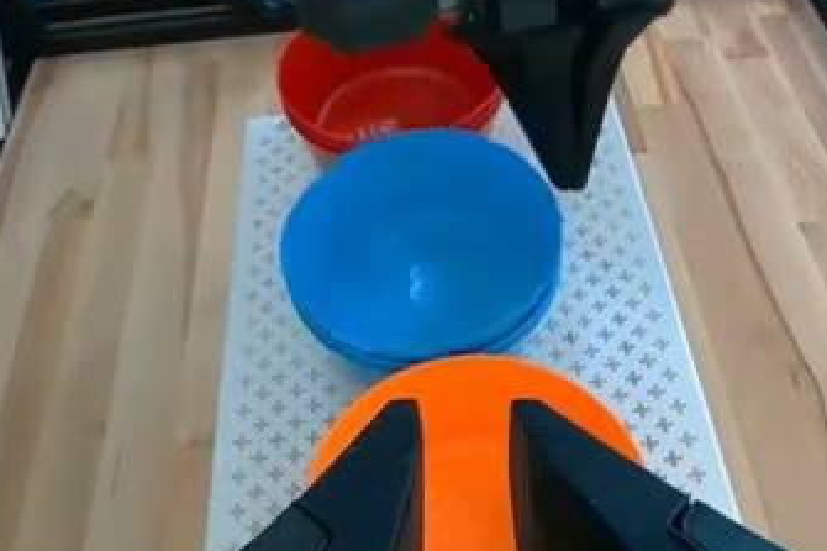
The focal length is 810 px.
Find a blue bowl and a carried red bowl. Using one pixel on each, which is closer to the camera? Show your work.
Blue bowl: at (423, 228), depth ≈ 39.7 cm
Carried red bowl: at (364, 97), depth ≈ 46.0 cm
Depths: 39.7 < 46.0
Closer to the camera: blue bowl
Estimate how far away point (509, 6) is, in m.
0.27
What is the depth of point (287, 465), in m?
0.35
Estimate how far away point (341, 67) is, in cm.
45.8
